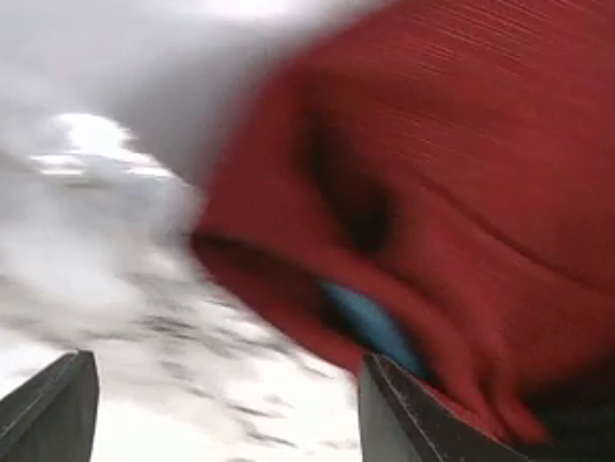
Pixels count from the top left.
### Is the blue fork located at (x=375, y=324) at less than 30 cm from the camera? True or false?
True.

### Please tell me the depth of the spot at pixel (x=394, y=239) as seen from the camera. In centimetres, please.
About 19.6 cm.

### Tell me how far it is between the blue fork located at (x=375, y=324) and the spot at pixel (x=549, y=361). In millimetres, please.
It's about 86 mm.

